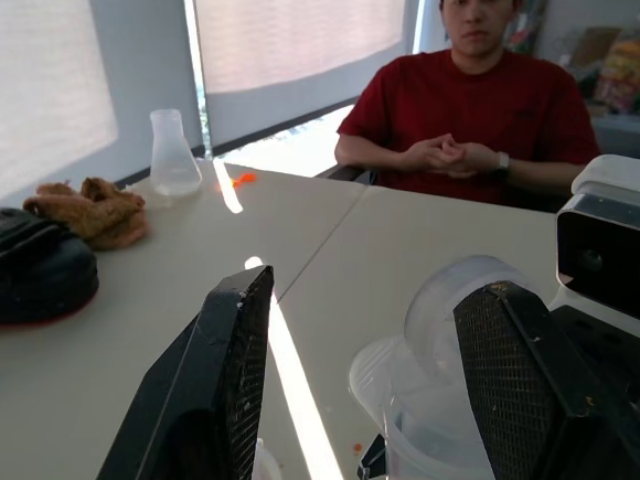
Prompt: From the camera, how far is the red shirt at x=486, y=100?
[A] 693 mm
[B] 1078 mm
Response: B

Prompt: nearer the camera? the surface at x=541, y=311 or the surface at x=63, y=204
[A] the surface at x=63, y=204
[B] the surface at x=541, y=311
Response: B

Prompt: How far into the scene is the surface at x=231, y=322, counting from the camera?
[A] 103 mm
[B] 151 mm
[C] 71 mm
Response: C

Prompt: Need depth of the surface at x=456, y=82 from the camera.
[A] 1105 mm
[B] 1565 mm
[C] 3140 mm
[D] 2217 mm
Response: A

